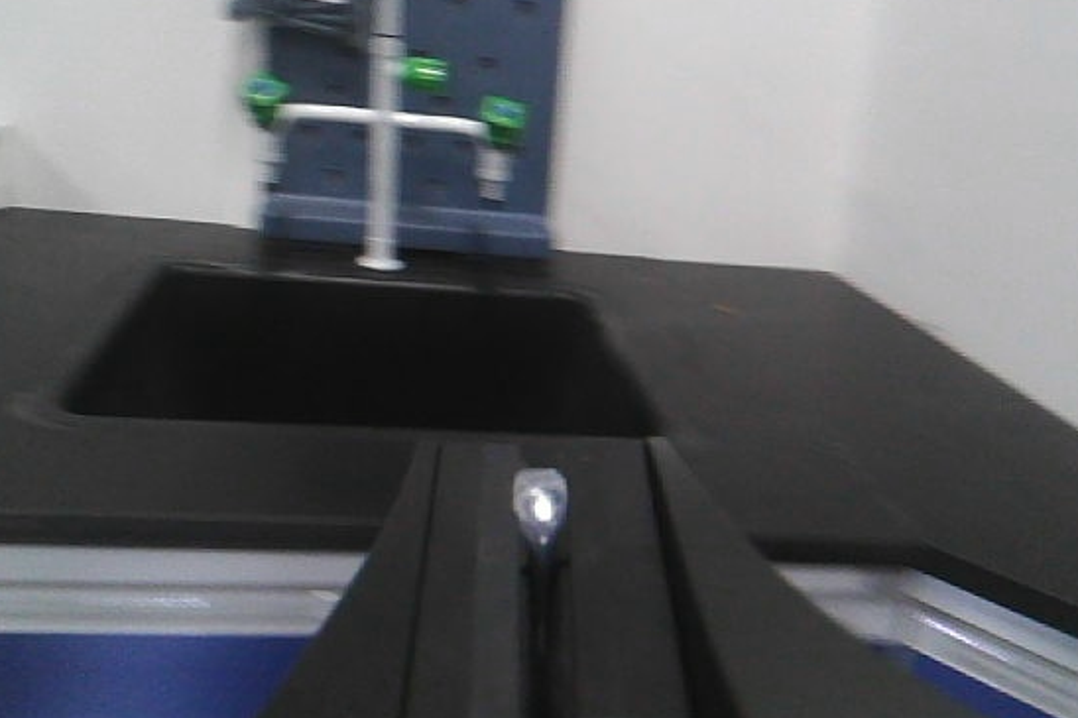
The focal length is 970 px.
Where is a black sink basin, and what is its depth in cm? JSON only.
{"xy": [219, 343], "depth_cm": 114.3}
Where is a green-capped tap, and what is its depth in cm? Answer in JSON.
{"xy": [262, 93], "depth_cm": 96.6}
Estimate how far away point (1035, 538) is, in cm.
74.0
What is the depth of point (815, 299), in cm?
129.7
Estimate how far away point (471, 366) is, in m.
1.19
